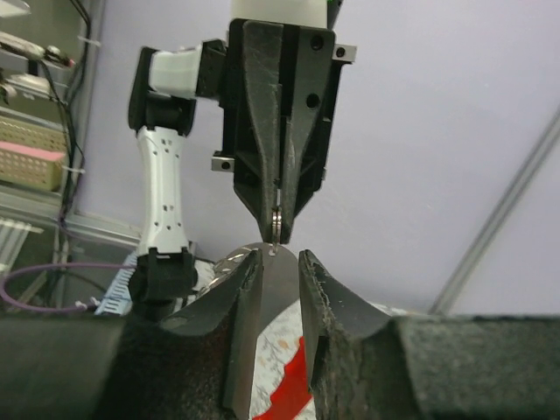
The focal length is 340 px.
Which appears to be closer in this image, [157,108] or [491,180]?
[157,108]

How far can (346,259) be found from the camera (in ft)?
2.99

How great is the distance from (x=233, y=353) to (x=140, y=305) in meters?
0.51

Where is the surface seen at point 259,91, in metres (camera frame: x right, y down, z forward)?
(-0.013, -0.066, 0.184)

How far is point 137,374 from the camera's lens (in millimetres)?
33

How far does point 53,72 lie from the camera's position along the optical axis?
639mm

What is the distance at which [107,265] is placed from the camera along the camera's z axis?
66.8 centimetres

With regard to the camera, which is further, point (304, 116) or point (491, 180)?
point (491, 180)

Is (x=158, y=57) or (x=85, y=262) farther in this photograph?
(x=85, y=262)

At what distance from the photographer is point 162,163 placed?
1.681ft

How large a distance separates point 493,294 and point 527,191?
27.2 cm

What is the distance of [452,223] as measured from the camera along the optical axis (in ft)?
2.96

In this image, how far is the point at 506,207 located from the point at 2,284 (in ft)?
3.52

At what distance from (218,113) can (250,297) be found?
0.69 m

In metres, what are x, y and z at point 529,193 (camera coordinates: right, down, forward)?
(0.607, -0.050, 0.834)

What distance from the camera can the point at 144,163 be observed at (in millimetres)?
515

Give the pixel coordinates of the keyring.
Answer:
[276, 223]

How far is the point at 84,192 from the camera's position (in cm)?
76.3
